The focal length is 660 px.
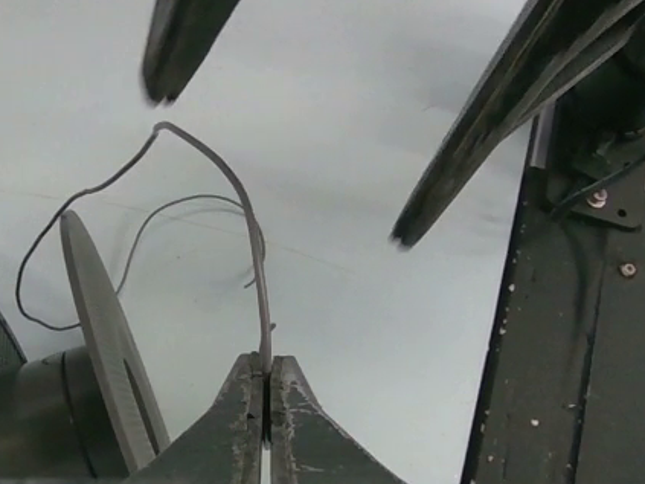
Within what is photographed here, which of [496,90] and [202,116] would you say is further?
[202,116]

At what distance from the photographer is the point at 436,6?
1.814 feet

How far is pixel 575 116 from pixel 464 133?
16.39 inches

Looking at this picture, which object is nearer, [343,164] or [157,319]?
[157,319]

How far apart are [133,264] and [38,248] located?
0.065 meters

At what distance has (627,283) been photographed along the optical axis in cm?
46.1

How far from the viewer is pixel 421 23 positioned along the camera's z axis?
54.4 centimetres

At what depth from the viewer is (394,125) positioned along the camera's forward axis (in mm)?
501

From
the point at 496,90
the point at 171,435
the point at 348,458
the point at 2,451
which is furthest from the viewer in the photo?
the point at 171,435

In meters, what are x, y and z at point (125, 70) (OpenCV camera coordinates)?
(-0.150, -0.129, 0.496)

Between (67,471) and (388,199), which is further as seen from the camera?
(388,199)

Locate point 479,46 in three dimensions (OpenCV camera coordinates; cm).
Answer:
(12.3, -15.4, 54.0)

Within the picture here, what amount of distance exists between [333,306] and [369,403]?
6.8cm

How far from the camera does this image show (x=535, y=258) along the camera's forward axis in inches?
18.27

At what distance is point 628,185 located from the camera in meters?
0.488

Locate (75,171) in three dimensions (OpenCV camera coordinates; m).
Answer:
(-0.175, -0.050, 0.457)

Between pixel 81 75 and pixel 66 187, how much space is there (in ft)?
0.312

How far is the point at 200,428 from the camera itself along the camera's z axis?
0.312ft

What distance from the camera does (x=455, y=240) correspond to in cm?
46.6

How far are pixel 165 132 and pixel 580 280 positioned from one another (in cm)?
30.9

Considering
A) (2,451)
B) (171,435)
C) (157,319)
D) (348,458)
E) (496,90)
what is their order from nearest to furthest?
1. (348,458)
2. (496,90)
3. (2,451)
4. (171,435)
5. (157,319)

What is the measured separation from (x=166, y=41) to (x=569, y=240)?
1.312 feet

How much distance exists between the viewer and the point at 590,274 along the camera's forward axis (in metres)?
0.462
